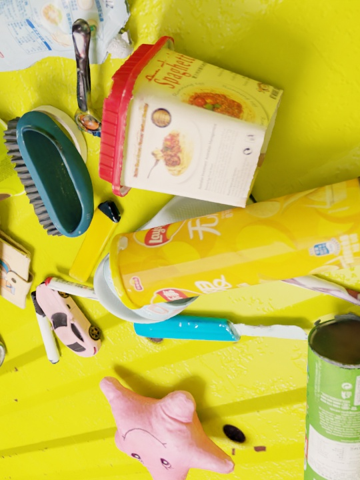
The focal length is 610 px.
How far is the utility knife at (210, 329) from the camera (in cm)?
67.8
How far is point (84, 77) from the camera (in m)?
0.562
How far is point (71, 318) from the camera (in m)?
0.807
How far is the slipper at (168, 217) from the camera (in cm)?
62.7
